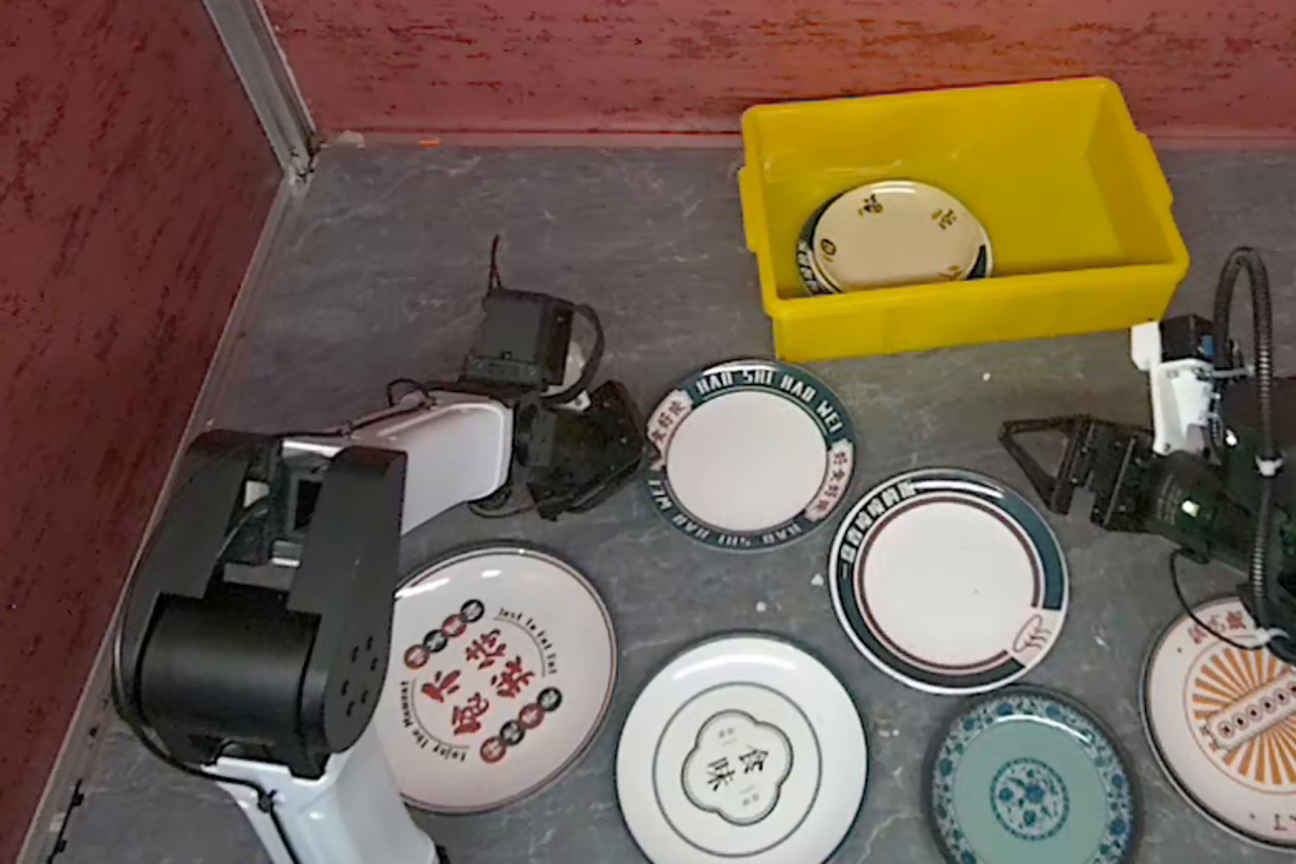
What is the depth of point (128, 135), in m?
0.99
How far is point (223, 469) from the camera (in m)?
0.52
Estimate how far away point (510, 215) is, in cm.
119.6
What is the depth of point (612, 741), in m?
0.84
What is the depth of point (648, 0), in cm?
114.1
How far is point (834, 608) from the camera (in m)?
0.91
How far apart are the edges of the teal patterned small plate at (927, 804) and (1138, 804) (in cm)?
14.5
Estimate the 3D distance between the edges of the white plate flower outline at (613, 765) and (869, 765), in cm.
17.8
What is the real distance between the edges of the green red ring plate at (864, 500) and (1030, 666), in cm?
17.8
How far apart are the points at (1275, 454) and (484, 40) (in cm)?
84.6
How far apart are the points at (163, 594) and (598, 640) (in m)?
0.43
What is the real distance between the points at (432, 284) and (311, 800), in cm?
65.0
